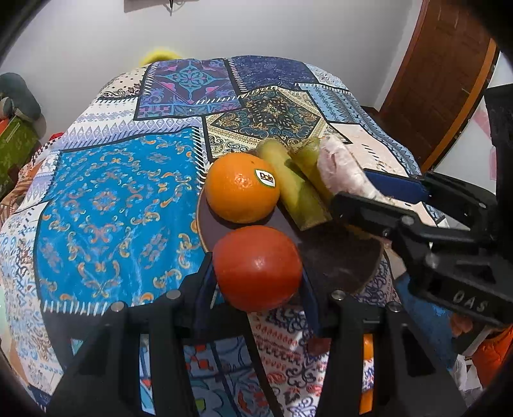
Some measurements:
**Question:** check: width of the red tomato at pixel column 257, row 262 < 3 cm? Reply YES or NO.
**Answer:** NO

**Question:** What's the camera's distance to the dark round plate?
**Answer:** 17 cm

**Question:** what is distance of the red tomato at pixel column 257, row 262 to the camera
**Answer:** 9 cm

